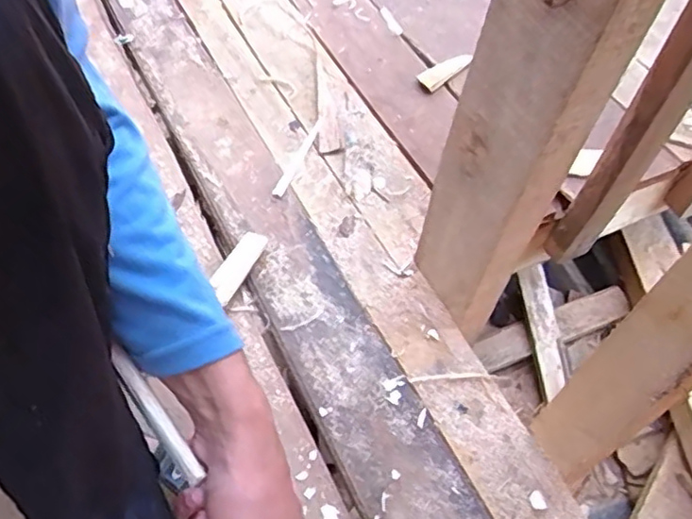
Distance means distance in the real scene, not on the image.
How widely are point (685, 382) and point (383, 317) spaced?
292mm

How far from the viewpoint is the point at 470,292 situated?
1.906ft

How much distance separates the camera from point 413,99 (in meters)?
0.816

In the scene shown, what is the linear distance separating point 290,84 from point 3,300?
66.1 cm

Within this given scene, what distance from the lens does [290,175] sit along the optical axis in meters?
0.716

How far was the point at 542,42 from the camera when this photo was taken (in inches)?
15.35

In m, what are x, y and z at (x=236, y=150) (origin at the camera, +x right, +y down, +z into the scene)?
(-0.126, -0.125, 0.735)

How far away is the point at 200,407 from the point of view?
14.43 inches

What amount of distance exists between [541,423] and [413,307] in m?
0.160

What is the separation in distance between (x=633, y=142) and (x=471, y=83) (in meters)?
0.222

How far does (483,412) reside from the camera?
1.874 ft

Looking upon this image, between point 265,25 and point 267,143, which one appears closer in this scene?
point 267,143

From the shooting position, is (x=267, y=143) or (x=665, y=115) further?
(x=267, y=143)

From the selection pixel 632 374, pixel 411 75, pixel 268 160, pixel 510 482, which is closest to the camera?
pixel 632 374

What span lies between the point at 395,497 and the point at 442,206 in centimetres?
24.9

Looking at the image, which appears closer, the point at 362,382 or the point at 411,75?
the point at 362,382

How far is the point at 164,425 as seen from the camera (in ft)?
1.239

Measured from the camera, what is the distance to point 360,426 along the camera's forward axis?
1.806 feet

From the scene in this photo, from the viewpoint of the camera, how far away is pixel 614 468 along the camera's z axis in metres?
0.901

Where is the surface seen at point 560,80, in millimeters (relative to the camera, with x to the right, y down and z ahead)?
(129, -108, 387)

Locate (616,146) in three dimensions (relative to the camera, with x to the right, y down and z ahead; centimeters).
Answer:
(26.4, -11.0, 62.5)

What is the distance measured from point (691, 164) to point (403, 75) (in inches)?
14.85

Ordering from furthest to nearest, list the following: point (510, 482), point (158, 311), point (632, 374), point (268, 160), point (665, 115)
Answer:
point (268, 160) → point (665, 115) → point (510, 482) → point (632, 374) → point (158, 311)
